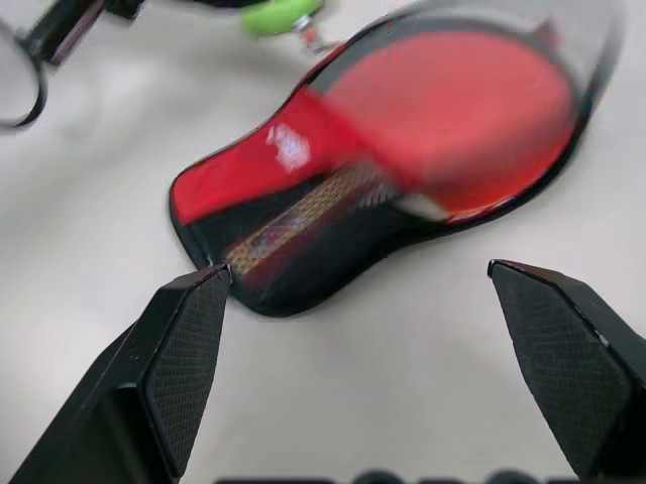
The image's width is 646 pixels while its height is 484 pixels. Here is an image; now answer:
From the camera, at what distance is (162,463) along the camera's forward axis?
0.212ft

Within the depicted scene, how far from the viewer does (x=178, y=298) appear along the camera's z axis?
74 millimetres

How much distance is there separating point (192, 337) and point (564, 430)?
0.072 meters

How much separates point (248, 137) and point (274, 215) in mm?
62

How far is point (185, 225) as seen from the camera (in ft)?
0.764

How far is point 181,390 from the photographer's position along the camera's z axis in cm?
7.0

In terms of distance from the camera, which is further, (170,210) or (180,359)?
(170,210)

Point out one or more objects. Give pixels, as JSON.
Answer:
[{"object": "green charm", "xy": [276, 13]}]

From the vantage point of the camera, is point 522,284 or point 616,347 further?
point 522,284

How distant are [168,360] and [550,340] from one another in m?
0.071

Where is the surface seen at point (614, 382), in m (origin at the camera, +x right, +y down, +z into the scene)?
(0.046, 0.022, 0.060)

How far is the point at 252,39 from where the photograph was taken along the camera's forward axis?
12.84 inches

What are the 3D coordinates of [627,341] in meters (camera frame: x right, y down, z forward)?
(0.050, 0.016, 0.063)

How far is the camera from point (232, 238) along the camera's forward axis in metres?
0.226

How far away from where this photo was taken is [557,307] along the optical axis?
74 millimetres

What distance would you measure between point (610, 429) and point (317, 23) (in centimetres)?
34.6

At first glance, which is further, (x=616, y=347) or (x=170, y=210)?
(x=170, y=210)

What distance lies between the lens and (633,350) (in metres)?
0.062
